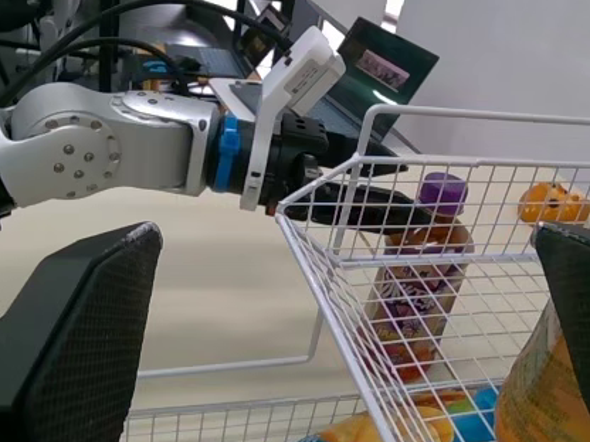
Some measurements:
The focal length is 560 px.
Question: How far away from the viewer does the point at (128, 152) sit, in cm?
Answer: 32.8 centimetres

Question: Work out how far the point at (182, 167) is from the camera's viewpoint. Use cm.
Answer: 34.4 centimetres

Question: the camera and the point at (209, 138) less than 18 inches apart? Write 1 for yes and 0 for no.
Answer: 1

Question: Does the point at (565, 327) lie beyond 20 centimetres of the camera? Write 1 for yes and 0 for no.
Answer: 0

